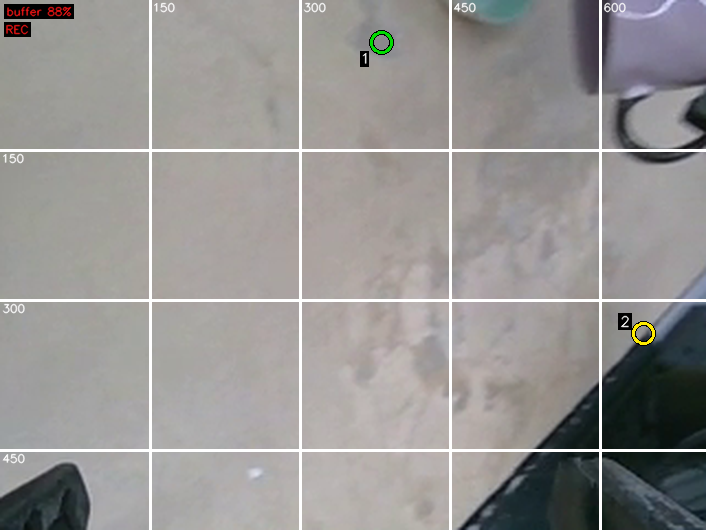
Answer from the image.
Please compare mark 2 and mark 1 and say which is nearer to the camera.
Mark 1

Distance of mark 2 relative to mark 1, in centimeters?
27.8 centimetres

